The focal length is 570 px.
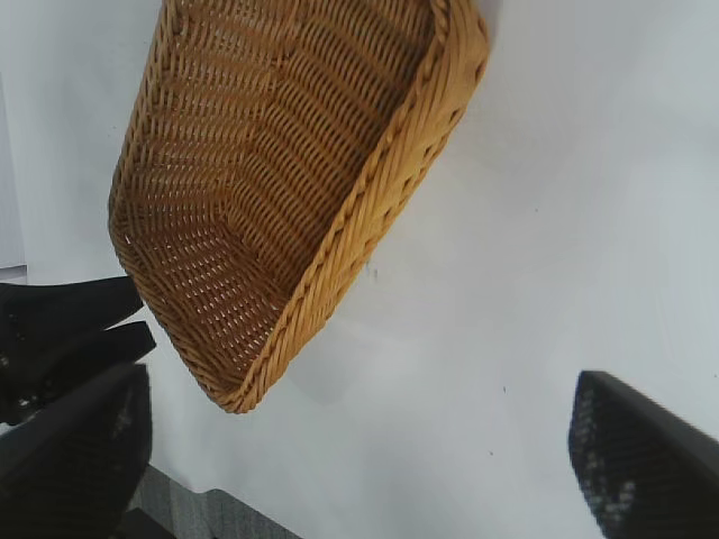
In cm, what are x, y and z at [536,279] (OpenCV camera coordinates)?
(8.6, 0.8, 29.7)

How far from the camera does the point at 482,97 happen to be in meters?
0.299

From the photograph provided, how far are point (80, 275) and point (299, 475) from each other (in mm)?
366

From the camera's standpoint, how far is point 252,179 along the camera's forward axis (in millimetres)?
414

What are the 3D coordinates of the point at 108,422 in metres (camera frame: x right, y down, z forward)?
(-0.046, 0.028, 0.100)

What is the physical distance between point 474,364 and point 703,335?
4.63 inches

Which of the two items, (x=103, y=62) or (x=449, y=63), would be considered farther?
(x=103, y=62)

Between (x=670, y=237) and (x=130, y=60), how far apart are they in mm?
464

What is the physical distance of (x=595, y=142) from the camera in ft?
0.885

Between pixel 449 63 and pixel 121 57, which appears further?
pixel 121 57

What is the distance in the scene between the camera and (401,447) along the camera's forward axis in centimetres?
38.2

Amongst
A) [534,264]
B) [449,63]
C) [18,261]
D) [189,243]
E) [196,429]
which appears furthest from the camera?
[18,261]

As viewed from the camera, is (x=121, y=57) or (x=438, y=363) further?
(x=121, y=57)

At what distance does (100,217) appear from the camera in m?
0.595

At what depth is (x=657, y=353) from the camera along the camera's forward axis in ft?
0.881

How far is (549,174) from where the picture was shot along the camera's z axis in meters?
0.284

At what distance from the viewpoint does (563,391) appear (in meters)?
0.300

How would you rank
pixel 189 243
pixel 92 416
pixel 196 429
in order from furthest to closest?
pixel 196 429, pixel 189 243, pixel 92 416

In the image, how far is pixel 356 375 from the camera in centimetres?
39.3

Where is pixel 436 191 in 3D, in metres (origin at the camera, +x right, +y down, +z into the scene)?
(0.038, -0.041, 0.326)

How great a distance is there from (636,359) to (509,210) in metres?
0.094

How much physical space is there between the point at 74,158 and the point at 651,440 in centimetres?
64.4

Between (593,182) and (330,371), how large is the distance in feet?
0.736
